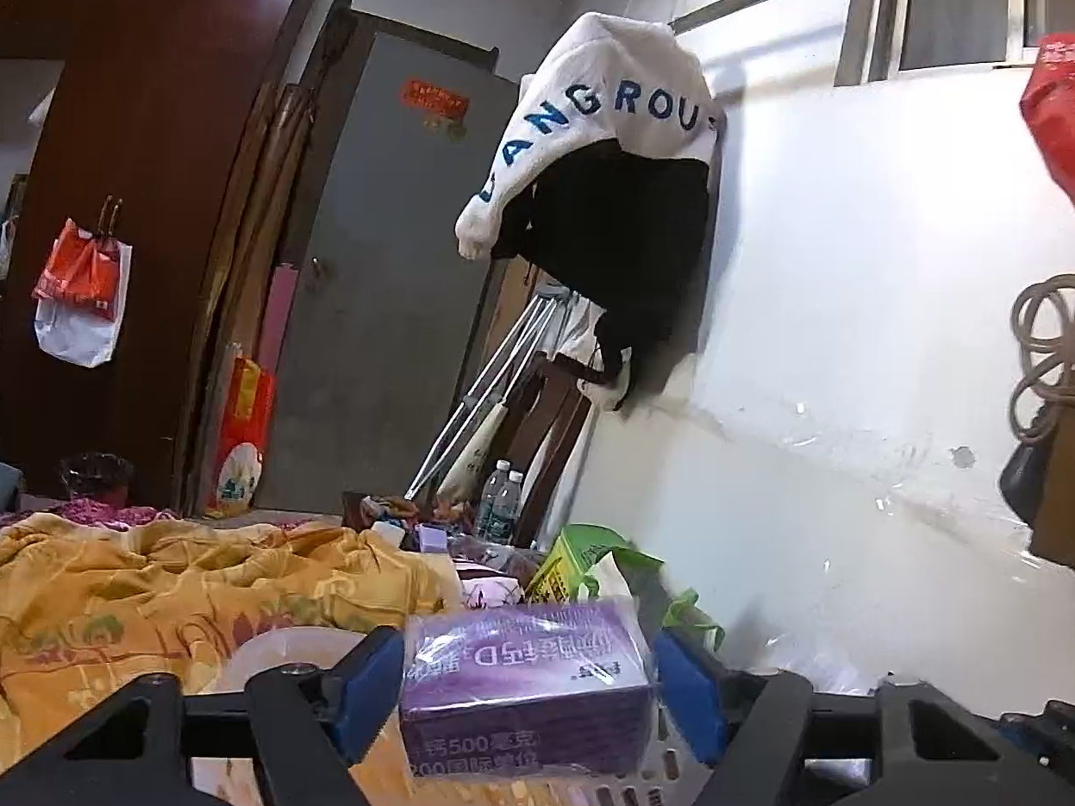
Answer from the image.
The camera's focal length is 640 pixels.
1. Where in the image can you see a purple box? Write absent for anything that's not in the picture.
(x=526, y=684)
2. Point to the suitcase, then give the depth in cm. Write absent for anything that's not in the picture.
absent
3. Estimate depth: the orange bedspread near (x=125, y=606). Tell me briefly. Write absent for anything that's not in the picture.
Roughly 80 centimeters from the viewpoint.
